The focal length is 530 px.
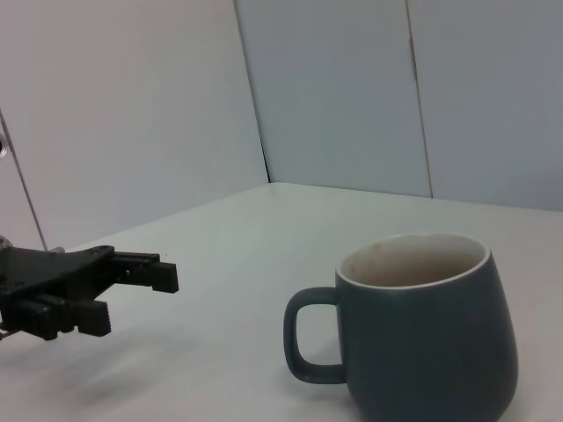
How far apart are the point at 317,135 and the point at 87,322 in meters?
0.575

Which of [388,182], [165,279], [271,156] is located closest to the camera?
[165,279]

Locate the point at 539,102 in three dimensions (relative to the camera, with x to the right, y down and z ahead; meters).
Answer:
(0.251, -0.110, 0.535)

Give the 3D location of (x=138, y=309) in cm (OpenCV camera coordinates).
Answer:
(-15.0, 9.7, 53.7)

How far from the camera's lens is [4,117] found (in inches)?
29.67

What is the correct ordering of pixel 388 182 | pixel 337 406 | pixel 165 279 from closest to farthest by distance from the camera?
pixel 337 406 < pixel 165 279 < pixel 388 182

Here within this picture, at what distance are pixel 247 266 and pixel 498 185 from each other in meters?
0.297

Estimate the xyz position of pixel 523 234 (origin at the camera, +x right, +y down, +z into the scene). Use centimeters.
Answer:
(23.0, 2.1, 52.3)

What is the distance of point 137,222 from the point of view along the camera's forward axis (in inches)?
34.57

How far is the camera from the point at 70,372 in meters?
0.432

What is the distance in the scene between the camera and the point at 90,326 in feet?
1.090

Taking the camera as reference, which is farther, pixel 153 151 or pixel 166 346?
pixel 153 151

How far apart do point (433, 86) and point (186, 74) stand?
43.5 centimetres

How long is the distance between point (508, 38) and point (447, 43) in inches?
2.98

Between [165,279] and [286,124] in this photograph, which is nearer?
[165,279]

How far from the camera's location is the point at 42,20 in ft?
2.507

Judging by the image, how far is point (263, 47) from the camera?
2.928ft

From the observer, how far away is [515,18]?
0.527m

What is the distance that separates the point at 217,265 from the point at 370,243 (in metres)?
0.332

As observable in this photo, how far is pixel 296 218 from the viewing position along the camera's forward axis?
0.742 meters

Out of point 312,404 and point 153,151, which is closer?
point 312,404

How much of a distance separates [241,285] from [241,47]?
545 millimetres

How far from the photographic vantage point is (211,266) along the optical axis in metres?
0.618
